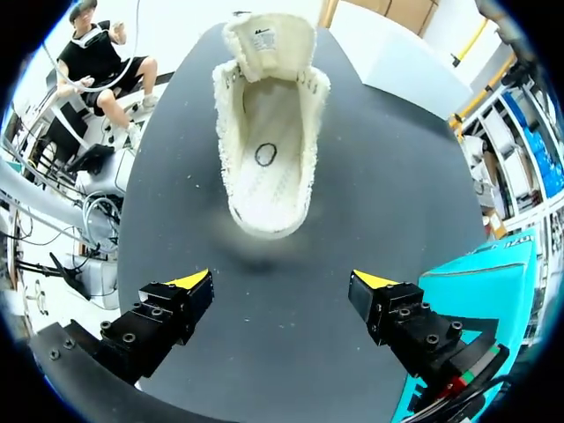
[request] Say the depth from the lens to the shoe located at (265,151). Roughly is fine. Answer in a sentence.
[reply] The depth of the shoe located at (265,151) is 0.20m.
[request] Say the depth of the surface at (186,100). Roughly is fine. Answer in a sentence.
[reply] The depth of the surface at (186,100) is 0.23m.
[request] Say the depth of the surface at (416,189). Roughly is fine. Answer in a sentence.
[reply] The depth of the surface at (416,189) is 0.22m.
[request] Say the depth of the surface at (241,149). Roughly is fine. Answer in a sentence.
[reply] The depth of the surface at (241,149) is 0.18m.
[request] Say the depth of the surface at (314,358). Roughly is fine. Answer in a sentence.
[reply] The depth of the surface at (314,358) is 0.15m.
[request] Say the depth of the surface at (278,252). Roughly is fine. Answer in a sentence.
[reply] The depth of the surface at (278,252) is 0.18m.
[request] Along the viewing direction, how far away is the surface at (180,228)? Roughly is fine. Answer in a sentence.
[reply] In camera coordinates, the surface at (180,228) has a depth of 0.17m.
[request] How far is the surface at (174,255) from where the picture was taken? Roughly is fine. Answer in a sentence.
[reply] The z-distance from the camera to the surface at (174,255) is 0.16m.
